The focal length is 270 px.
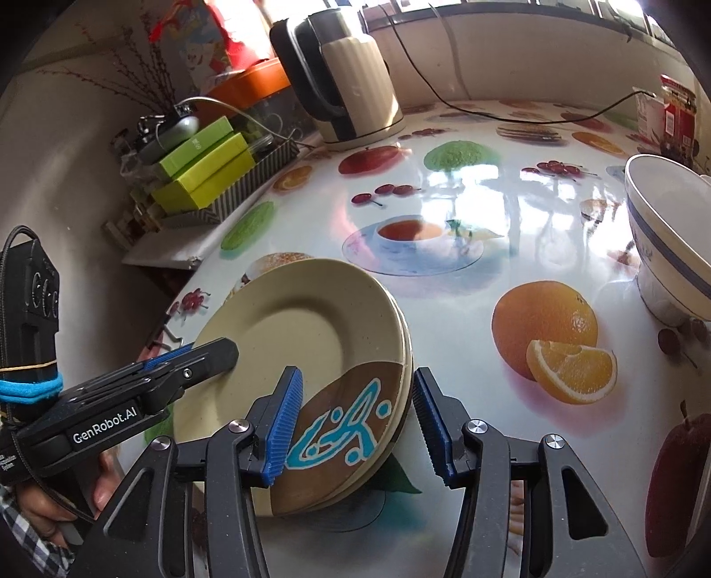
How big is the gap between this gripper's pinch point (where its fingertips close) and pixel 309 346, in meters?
0.030

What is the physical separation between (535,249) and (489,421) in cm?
11.6

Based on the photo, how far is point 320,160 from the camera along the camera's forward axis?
38.3 centimetres

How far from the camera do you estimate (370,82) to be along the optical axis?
0.975ft

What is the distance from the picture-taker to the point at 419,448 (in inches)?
4.32

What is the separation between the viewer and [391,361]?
0.106m

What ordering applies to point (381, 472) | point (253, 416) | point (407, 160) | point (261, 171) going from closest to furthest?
point (253, 416), point (381, 472), point (407, 160), point (261, 171)

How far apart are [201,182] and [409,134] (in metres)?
0.339

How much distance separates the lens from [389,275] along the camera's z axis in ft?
0.599

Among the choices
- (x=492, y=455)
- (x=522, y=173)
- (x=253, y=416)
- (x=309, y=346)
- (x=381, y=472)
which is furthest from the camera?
(x=522, y=173)

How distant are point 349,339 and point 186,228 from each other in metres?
0.515

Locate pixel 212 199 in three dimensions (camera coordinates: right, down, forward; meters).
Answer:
(-0.245, -0.175, 0.400)

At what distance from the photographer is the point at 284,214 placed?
0.302 meters

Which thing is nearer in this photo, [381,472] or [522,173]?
[381,472]

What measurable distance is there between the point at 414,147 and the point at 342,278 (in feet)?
0.848

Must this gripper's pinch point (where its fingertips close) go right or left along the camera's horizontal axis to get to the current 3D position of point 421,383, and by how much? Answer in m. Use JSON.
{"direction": "right", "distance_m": 0.025}

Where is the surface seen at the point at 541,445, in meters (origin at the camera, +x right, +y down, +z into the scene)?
(0.059, 0.045, 0.063)

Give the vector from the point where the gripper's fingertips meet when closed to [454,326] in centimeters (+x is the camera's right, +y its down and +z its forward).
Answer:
(5.3, -2.3, 1.3)

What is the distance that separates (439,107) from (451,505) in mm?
575

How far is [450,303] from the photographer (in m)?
0.151

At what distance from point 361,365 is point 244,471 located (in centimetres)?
6.7

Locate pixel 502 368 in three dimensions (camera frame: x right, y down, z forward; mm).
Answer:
(73, 33, 117)

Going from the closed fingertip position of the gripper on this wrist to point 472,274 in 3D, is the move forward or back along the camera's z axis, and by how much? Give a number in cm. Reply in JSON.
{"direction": "forward", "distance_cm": 2.9}

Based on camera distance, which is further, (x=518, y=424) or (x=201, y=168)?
(x=201, y=168)

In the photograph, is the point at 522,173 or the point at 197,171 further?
the point at 197,171

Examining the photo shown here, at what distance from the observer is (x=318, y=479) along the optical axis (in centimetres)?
8.6

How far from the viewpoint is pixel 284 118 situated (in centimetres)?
49.2
